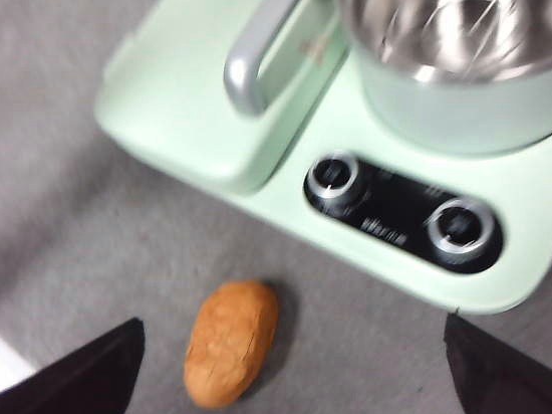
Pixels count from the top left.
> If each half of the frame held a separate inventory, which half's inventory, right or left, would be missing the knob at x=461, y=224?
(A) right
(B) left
(B) left
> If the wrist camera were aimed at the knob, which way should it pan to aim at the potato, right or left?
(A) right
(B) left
(B) left
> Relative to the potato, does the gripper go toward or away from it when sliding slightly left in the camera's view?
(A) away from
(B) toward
(B) toward
